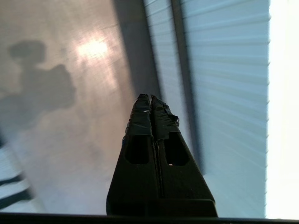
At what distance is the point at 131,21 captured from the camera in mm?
564

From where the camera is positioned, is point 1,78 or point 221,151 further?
point 1,78

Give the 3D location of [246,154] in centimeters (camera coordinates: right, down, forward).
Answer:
(14.1, 6.2, 30.9)

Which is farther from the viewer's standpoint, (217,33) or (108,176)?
(108,176)

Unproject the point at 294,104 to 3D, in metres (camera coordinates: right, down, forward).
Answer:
(0.169, -0.009, 0.251)

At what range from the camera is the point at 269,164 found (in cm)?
27.8

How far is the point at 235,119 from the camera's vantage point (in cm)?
30.4

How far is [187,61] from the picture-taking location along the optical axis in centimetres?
36.0

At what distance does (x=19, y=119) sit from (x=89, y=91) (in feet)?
0.67

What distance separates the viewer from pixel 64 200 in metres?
0.64

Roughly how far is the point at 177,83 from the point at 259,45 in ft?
0.71

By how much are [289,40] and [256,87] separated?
0.184 ft

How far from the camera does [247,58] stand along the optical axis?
0.813 ft

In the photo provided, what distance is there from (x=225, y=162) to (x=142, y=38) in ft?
1.33

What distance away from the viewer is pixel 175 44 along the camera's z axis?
368mm

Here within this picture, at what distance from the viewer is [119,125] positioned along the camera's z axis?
2.095 ft

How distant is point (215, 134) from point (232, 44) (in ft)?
0.53

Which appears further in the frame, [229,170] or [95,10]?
[95,10]

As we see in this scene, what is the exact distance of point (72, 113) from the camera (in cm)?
57.3

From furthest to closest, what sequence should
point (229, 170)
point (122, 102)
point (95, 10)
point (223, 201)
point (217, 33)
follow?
point (122, 102), point (95, 10), point (223, 201), point (229, 170), point (217, 33)

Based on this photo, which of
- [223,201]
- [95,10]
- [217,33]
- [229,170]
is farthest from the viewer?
[95,10]

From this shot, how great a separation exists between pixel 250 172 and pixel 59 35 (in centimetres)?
52.1

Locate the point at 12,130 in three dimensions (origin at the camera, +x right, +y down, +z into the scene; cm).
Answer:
(-38.0, 5.0, 52.2)
